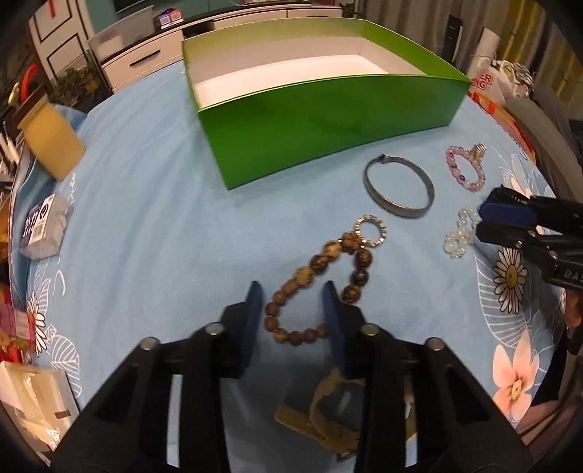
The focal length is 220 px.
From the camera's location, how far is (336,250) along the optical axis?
131 millimetres

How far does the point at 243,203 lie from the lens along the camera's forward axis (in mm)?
153

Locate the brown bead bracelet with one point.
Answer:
(321,280)

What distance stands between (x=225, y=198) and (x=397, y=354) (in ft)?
0.467

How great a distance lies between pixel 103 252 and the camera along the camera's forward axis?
13.5 centimetres

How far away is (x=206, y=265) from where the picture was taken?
13.3 centimetres

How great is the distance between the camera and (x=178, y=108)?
214 millimetres

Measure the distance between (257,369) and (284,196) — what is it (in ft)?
0.373

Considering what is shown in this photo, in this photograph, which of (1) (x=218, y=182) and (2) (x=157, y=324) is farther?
(1) (x=218, y=182)

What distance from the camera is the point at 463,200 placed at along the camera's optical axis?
15.7 cm

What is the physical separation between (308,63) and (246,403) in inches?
14.68

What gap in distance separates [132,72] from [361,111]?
1.730 m

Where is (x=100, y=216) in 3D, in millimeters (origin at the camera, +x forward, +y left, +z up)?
(149, 175, 13)

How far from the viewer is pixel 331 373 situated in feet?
0.318

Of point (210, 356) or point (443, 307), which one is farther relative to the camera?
point (443, 307)

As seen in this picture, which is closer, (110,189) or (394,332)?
(394,332)

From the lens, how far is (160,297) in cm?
12.3

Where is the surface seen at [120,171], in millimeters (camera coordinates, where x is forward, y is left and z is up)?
(172, 173, 60)
